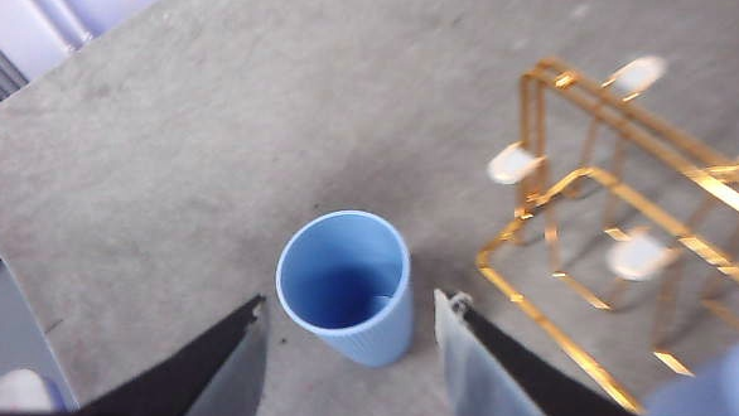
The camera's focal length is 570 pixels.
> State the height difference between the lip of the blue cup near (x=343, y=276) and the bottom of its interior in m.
0.10
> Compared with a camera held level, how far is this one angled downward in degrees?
57
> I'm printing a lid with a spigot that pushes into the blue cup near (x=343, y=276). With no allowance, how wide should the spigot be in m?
0.08
